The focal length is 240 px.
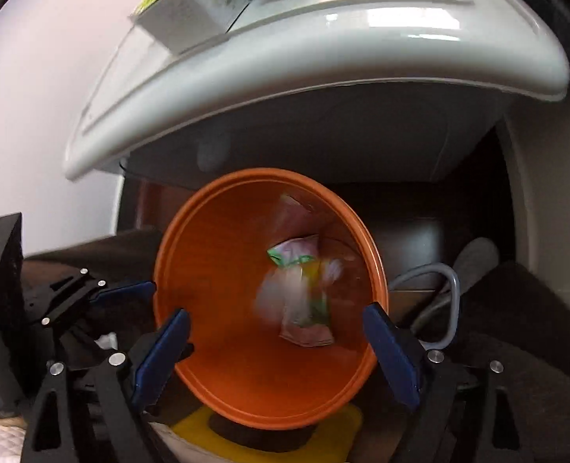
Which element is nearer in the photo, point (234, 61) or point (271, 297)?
point (234, 61)

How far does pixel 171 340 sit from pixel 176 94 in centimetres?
15.8

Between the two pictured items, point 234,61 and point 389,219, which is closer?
point 234,61

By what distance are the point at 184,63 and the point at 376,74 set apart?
0.140 m

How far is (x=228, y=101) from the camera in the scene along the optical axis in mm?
142

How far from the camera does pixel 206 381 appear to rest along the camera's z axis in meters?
0.199

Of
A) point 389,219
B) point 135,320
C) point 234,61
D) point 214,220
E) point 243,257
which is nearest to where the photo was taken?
point 234,61

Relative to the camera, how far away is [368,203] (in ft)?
1.283

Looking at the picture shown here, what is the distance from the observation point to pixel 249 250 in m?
0.312

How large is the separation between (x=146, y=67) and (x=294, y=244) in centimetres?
29.2

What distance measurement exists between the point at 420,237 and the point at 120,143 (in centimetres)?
42.6

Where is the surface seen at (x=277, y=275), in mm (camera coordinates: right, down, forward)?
(-11, 62, 340)

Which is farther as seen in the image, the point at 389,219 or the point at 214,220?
the point at 389,219

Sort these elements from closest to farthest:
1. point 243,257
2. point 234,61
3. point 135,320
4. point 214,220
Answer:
point 234,61, point 135,320, point 214,220, point 243,257

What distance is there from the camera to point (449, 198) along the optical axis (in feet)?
1.103

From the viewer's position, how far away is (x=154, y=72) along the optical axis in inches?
6.65

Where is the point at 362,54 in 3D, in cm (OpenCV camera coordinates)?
(4.0, -9.1, 9.5)

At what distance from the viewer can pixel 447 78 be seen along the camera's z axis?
0.294ft

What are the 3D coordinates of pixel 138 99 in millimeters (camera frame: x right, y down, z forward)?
(-131, -123, 167)

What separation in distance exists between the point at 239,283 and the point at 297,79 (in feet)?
0.843

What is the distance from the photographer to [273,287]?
0.338 metres

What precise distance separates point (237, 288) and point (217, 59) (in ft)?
0.860

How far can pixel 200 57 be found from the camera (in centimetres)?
13.5
